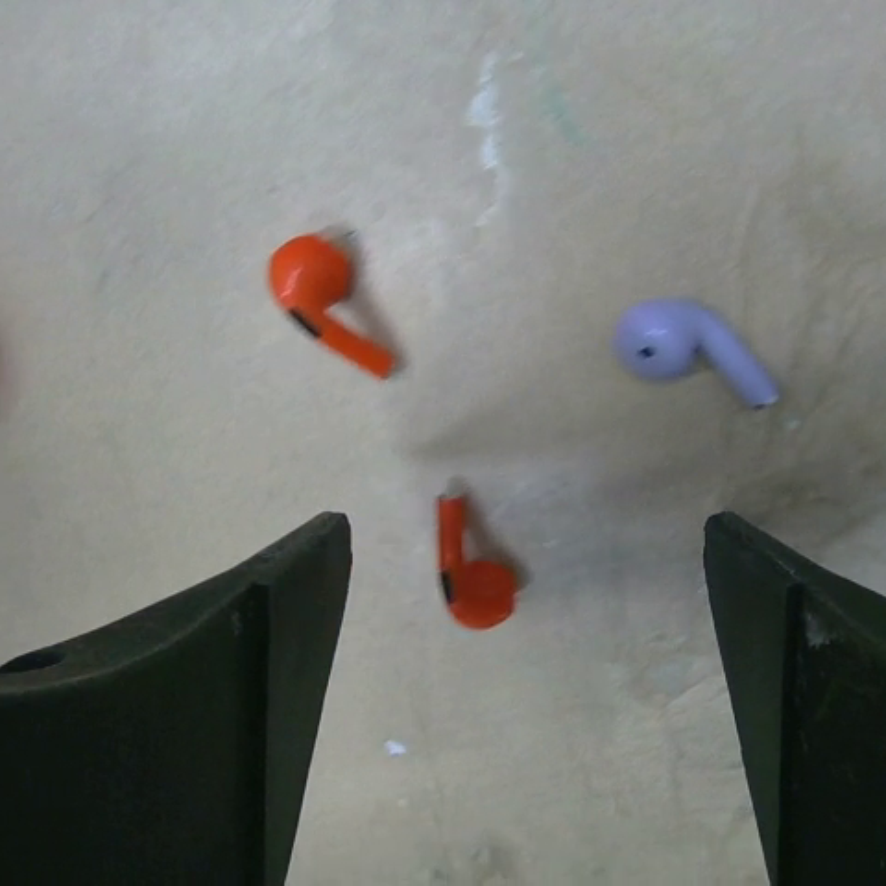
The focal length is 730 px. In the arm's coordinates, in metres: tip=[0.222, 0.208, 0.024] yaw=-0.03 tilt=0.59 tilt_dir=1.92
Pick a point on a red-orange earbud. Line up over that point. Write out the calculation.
Red-orange earbud: pixel (480, 586)
Going straight down, the gripper lands at: (544, 500)
Offset right in the picture ≈ -0.013 m
Offset up in the picture ≈ -0.019 m
Picture right, in the arm's axes = (cos(yaw), sin(yaw)) = (cos(-0.03), sin(-0.03)) = (1.000, -0.030)
Picture up, in the arm's axes = (-sin(yaw), cos(yaw)) = (0.030, 1.000)
Move = offset right * picture right + offset up * picture up = -0.013 * (1.000, -0.030) + (-0.019) * (0.030, 1.000) = (-0.014, -0.019) m
Goal = tip + move = (0.222, 0.208) + (-0.014, -0.019) = (0.208, 0.189) m
Length of the move = sqrt((-0.014)^2 + (-0.019)^2) = 0.024 m
Already lined up (within 0.02 m)? 0.024 >= 0.02, so no
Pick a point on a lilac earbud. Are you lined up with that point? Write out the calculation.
Lilac earbud: pixel (661, 333)
Going straight down, the gripper lands at: (544, 500)
Offset right in the picture ≈ 0.025 m
Offset up in the picture ≈ 0.041 m
Picture right, in the arm's axes = (cos(yaw), sin(yaw)) = (cos(-0.03), sin(-0.03)) = (1.000, -0.030)
Picture up, in the arm's axes = (-sin(yaw), cos(yaw)) = (0.030, 1.000)
Move = offset right * picture right + offset up * picture up = 0.025 * (1.000, -0.030) + 0.041 * (0.030, 1.000) = (0.026, 0.040) m
Goal = tip + move = (0.222, 0.208) + (0.026, 0.040) = (0.248, 0.248) m
Length of the move = sqrt(0.026^2 + 0.040^2) = 0.048 m
Lined up (within 0.02 m)? 0.048 >= 0.02, so no
